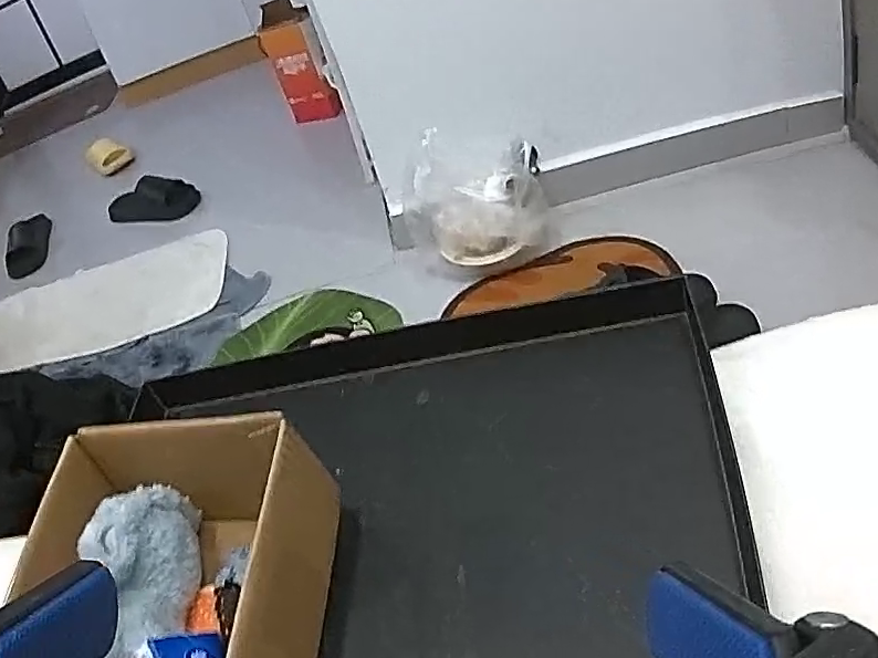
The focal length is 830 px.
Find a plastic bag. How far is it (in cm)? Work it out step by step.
Pixel: (477, 201)
Edge pixels: (408, 191), (546, 210)
Size in pixels = sqrt((546 - 408)^2 + (210 - 191)^2) = 139 px
True size ≈ 22.1 cm
Distance = focal length * true size / size in pixels = 830 * 22.1 / 139 = 132.0 cm
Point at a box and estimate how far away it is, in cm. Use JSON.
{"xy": [286, 32], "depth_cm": 173.6}
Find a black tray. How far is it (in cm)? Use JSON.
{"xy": [520, 467], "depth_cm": 47.0}
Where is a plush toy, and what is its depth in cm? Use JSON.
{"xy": [145, 531], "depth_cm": 42.2}
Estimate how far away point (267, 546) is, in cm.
38.3
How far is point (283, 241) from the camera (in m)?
1.548
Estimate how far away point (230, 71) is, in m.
2.303
